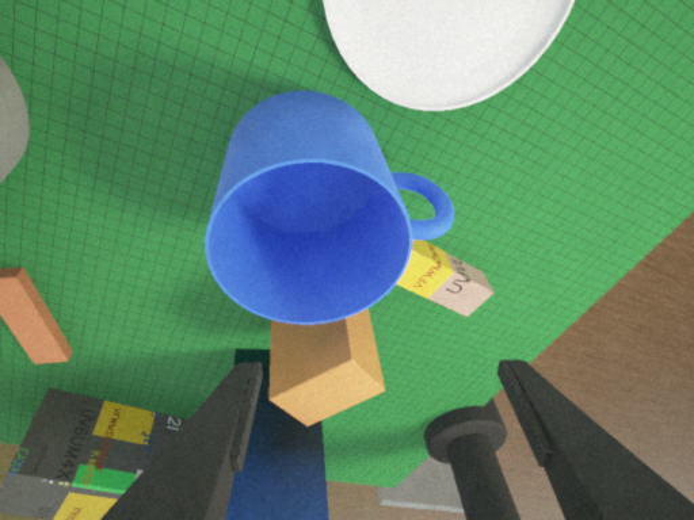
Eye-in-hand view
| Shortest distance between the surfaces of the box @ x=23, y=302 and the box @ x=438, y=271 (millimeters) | 245 mm |
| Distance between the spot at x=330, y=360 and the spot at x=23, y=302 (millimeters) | 218 mm |
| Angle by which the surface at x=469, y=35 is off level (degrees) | 0° |
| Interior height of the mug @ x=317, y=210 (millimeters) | 83 mm |
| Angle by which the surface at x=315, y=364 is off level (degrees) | 90° |
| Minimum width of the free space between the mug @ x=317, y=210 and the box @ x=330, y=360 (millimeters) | 35 mm |
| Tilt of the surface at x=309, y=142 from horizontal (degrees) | 89° |
